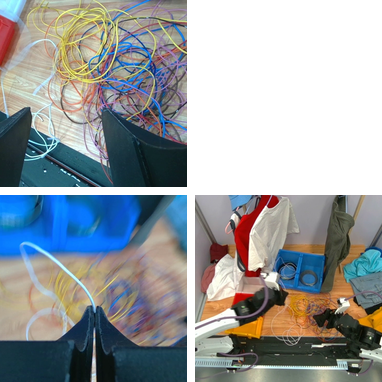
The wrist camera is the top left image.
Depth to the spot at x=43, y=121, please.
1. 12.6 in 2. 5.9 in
1. 12.6 in
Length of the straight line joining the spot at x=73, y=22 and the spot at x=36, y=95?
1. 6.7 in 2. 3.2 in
1. 6.7 in
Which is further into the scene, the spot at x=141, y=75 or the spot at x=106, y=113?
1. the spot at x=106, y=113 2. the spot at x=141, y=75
2. the spot at x=141, y=75
